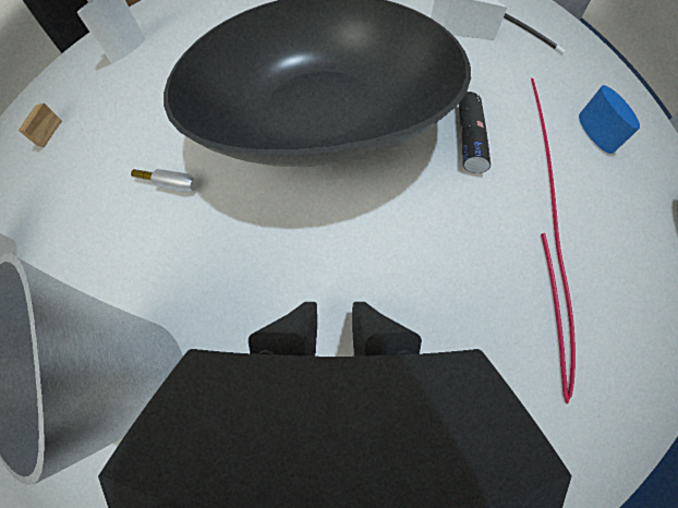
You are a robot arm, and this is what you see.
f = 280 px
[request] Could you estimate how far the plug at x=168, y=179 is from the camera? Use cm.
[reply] approximately 15.6 centimetres
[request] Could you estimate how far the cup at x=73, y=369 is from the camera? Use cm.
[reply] approximately 5.1 centimetres
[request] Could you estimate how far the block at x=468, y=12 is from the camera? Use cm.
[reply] approximately 19.2 centimetres
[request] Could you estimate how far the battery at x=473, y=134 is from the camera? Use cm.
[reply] approximately 15.3 centimetres
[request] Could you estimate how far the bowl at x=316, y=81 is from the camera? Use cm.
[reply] approximately 18.9 centimetres
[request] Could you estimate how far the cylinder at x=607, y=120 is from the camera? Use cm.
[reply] approximately 15.1 centimetres
